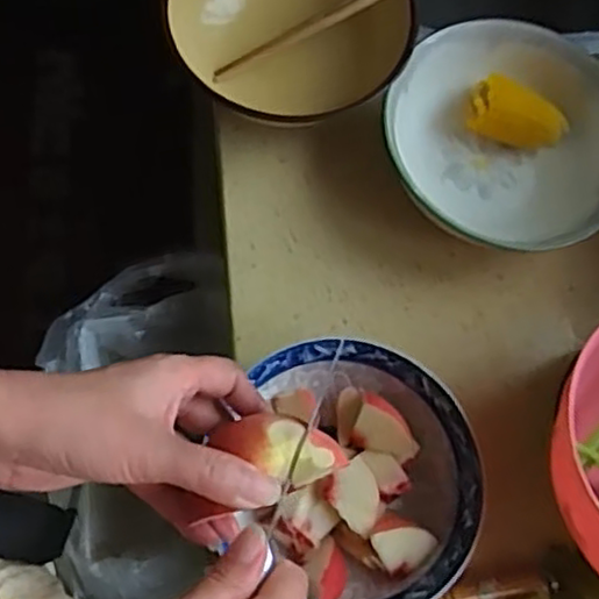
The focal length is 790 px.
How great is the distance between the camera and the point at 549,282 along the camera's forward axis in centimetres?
59.1

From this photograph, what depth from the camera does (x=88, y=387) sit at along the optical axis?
1.133 feet

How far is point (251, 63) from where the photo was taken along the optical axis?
0.593m

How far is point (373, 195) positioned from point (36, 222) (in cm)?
96.9

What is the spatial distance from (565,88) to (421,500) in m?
0.313

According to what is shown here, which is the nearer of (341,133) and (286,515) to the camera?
(286,515)

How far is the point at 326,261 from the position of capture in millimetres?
583

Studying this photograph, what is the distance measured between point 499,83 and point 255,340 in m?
0.257

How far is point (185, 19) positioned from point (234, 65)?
49mm

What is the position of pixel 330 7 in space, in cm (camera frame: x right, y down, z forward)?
(2.3, -21.3, 58.2)

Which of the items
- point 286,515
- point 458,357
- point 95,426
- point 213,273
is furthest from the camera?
point 213,273

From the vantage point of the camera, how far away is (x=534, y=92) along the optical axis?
0.589 meters

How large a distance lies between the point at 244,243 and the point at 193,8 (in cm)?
17.4

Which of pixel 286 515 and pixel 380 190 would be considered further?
pixel 380 190

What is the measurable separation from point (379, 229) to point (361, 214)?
0.018 m

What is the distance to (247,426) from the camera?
373 millimetres

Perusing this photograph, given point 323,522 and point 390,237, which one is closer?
point 323,522

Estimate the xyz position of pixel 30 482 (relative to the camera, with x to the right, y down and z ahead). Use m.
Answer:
(-0.121, 0.082, 0.350)

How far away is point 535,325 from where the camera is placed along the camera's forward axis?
57.7 cm

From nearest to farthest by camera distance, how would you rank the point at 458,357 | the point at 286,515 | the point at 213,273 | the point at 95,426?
the point at 95,426
the point at 286,515
the point at 458,357
the point at 213,273

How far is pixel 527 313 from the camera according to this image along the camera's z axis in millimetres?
578

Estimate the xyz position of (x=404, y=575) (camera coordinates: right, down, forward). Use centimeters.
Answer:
(6.3, 16.8, 48.6)

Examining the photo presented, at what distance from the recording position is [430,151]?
1.974ft
